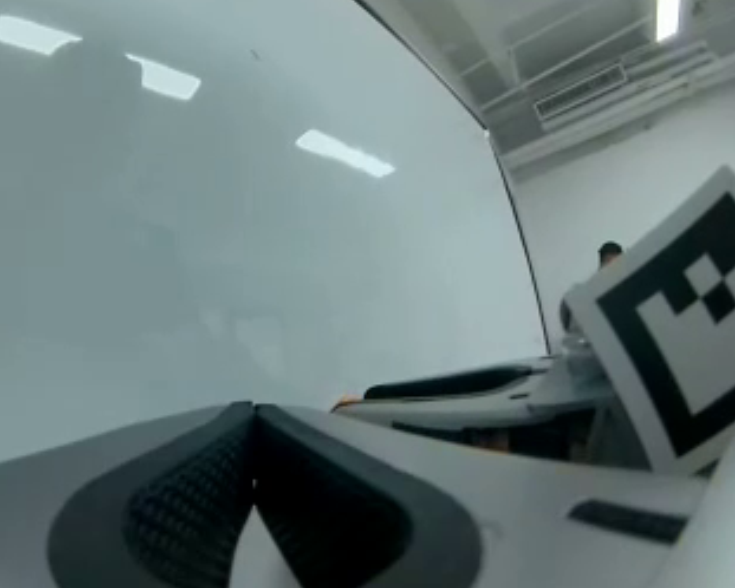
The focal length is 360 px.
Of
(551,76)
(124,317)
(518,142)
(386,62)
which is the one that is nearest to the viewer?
(124,317)

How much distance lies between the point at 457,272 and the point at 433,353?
0.418 ft

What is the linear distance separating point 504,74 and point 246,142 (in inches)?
151.24

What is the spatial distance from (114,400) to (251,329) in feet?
0.242

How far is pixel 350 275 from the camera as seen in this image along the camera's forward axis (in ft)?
0.812

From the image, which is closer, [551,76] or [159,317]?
[159,317]

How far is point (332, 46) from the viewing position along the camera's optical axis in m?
0.310

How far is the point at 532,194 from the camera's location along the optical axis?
387.7 centimetres

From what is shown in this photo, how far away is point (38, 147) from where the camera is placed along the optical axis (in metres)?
0.090

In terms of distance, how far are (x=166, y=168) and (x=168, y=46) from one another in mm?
85

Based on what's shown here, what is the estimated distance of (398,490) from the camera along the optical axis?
0.076m

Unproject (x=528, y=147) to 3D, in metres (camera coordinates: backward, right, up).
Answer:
(-3.529, 1.714, 1.417)

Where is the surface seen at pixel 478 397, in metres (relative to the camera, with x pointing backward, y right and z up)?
(-0.148, 0.045, -0.041)

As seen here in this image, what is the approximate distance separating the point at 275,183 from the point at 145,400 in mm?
142

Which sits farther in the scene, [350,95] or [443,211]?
[443,211]

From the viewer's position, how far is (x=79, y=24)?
4.04 inches

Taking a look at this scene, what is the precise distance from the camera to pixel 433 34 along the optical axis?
8.438ft

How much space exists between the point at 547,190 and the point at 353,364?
13.876 feet

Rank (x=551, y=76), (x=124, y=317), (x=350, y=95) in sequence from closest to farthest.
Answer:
(x=124, y=317) → (x=350, y=95) → (x=551, y=76)

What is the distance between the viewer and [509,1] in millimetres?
2268

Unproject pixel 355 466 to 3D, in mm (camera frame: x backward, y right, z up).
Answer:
(-82, -1, -40)

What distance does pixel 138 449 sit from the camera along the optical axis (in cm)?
6.9

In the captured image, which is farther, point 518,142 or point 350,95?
point 518,142
